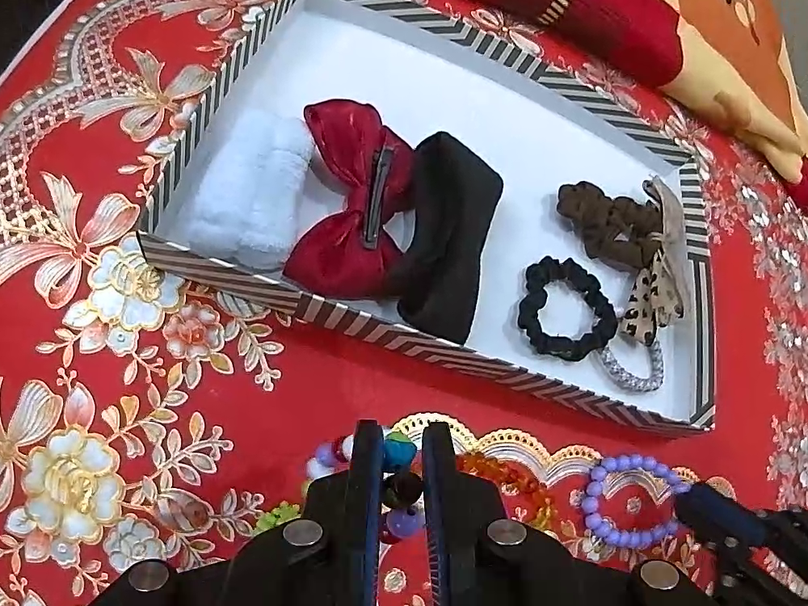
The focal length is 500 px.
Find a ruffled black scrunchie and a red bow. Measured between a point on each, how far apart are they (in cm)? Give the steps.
Ruffled black scrunchie: at (546, 271), depth: about 28.0 cm
Red bow: at (344, 256), depth: about 23.3 cm
Offset in the image plane: about 11.1 cm
Depth offset = 28.0 - 23.3 = 4.7 cm
Distance = sqrt(offset in the image plane^2 + depth offset^2) = sqrt(11.1^2 + 4.7^2) = 12.1 cm
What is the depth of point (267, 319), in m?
0.232
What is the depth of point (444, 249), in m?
0.223
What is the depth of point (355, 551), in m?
0.074
